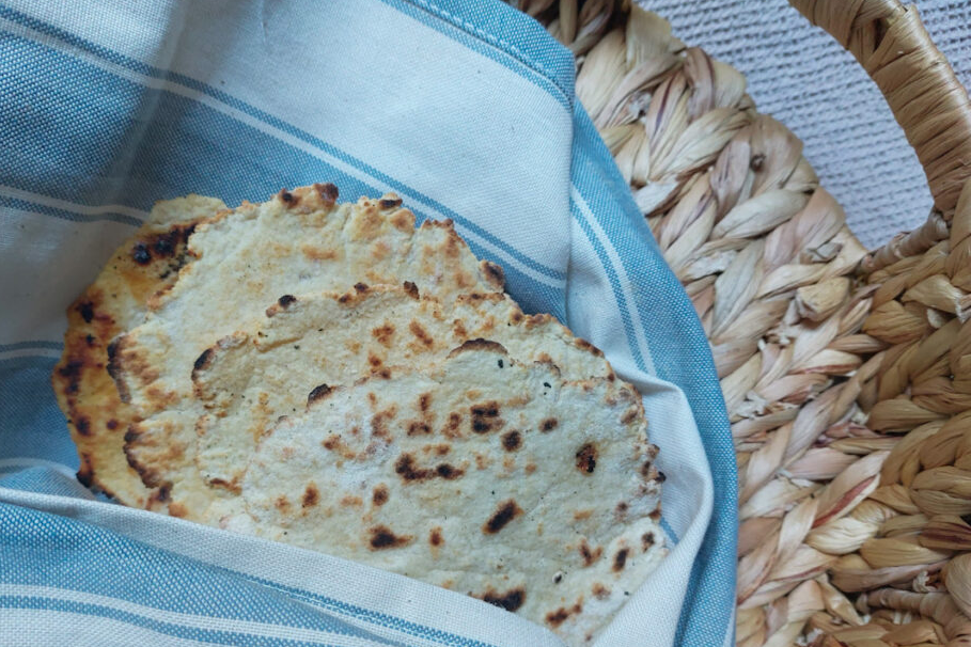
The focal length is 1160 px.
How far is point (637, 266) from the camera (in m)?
0.441
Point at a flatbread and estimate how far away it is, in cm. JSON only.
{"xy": [473, 485], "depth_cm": 40.9}
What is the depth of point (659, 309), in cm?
44.4
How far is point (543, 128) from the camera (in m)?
0.429
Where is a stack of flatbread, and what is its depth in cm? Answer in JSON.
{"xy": [364, 403], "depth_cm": 39.9}
